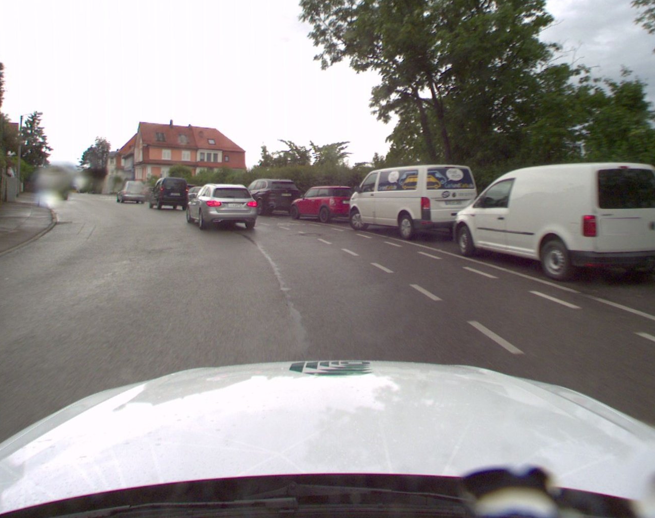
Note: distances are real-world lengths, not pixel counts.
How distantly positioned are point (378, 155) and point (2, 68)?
1971 centimetres

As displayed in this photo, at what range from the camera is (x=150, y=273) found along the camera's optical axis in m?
8.75

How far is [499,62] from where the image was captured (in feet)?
55.6

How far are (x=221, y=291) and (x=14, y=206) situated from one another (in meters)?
27.3

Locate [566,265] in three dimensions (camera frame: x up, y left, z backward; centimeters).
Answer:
(-7, -357, -749)

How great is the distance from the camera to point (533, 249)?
820cm

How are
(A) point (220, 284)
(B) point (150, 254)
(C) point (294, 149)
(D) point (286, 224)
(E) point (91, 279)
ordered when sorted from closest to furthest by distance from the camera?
(A) point (220, 284)
(E) point (91, 279)
(B) point (150, 254)
(D) point (286, 224)
(C) point (294, 149)

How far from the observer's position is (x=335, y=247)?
1206cm

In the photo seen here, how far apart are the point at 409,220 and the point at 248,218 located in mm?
5046

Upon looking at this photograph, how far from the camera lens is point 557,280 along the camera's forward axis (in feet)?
25.2

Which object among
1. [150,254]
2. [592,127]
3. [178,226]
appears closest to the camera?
[150,254]

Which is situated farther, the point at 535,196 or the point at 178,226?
the point at 178,226

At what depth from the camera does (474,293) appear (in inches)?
281

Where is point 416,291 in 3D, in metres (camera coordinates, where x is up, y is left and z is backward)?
(-0.42, -1.27, -7.15)

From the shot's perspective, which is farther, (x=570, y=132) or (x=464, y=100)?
(x=464, y=100)

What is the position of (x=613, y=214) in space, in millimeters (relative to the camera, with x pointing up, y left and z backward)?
(655, -4129, -7122)

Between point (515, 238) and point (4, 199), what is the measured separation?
3498 cm

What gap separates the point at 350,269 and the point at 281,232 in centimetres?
675

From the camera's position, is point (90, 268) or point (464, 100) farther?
point (464, 100)

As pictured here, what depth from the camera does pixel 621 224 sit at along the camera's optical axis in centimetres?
716

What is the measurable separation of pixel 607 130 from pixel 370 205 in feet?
21.6

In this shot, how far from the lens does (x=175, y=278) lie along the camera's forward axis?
27.2ft

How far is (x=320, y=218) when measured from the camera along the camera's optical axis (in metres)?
19.2
